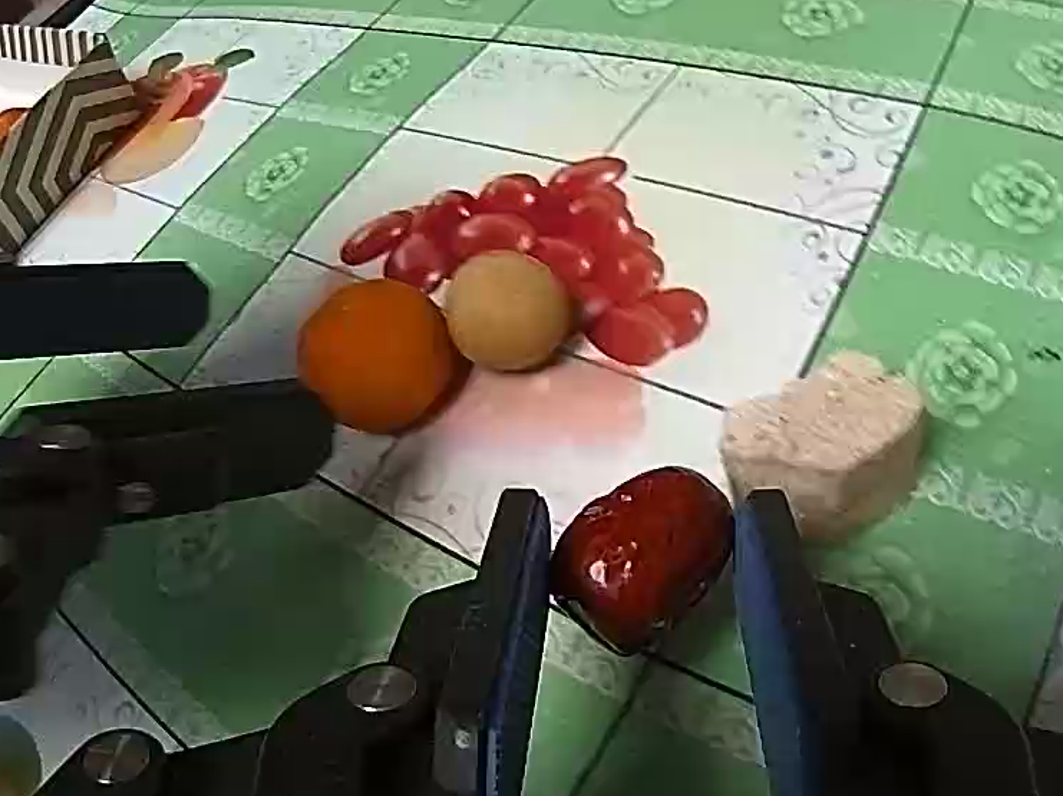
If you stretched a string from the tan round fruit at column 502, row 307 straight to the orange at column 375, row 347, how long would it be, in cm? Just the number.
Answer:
2.5
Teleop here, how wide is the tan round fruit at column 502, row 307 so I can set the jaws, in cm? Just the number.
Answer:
2.4
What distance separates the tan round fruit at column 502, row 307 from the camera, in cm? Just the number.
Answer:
16.4
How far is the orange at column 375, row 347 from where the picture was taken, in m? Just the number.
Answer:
0.161
